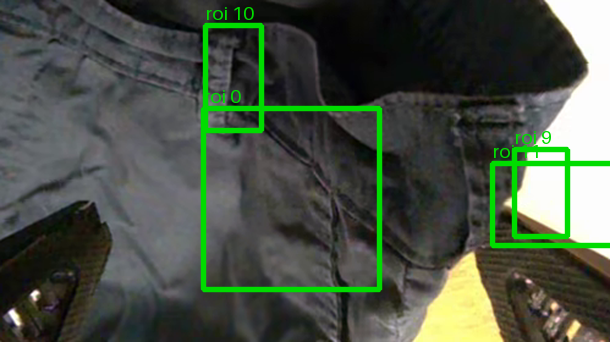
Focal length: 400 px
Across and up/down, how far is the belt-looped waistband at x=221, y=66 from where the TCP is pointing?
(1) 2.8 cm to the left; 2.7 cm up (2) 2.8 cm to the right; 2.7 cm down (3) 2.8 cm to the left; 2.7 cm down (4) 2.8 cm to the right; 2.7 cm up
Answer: 1
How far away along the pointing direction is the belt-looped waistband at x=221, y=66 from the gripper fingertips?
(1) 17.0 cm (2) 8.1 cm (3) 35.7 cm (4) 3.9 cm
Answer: 2
